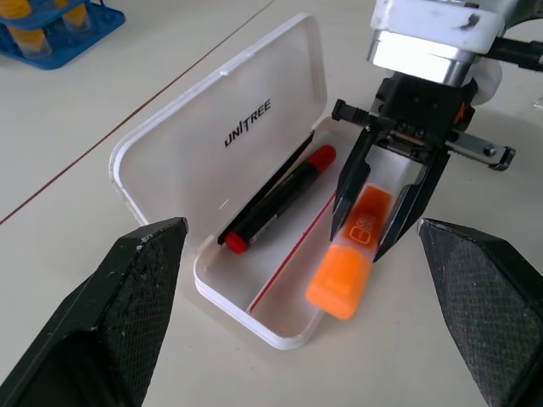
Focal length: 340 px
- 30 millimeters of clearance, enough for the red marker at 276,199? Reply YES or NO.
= YES
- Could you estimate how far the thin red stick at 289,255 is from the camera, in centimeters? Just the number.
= 23.3
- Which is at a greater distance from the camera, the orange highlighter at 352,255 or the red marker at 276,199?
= red marker
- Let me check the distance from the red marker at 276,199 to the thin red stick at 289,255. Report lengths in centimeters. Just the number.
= 4.3
